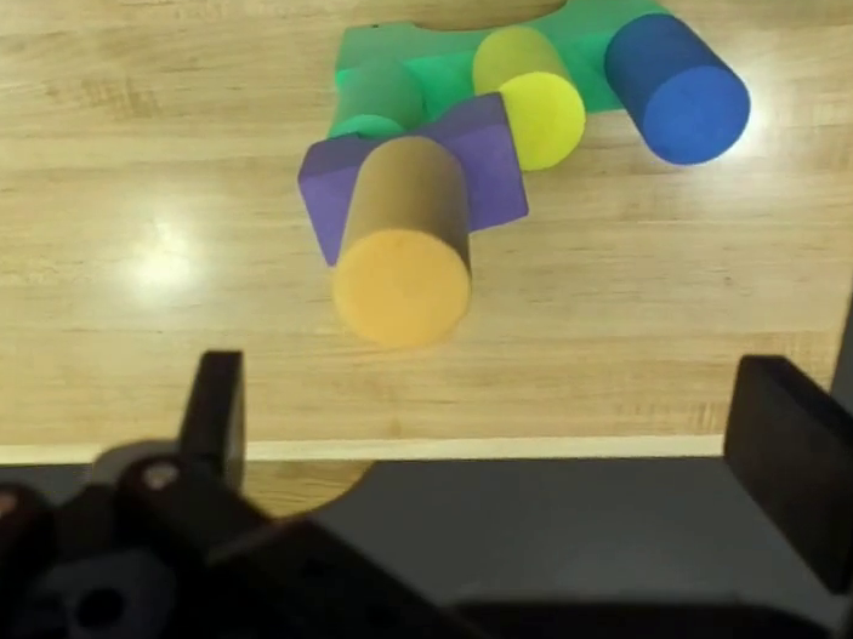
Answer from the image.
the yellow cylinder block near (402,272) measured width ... 3.4 cm
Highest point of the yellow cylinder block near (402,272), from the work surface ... 26.5 cm
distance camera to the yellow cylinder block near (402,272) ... 23.6 cm
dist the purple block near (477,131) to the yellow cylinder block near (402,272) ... 8.2 cm
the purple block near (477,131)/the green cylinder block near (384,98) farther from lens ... the green cylinder block
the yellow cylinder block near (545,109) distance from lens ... 32.5 cm
